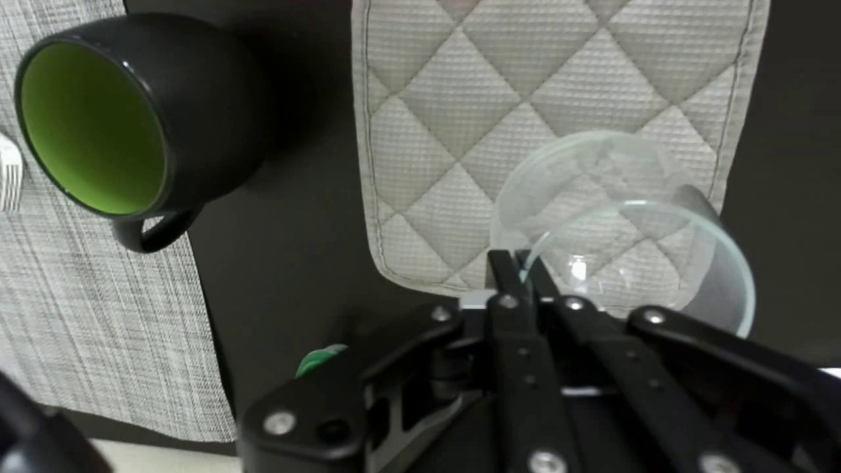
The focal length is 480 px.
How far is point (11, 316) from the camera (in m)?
0.48
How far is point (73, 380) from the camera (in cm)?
50.1
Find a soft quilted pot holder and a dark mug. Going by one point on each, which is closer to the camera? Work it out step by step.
Soft quilted pot holder: at (489, 76), depth ~ 26.7 cm
Dark mug: at (144, 102), depth ~ 21.3 cm
Depths: 21.3 < 26.7
Closer: dark mug
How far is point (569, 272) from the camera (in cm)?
27.5
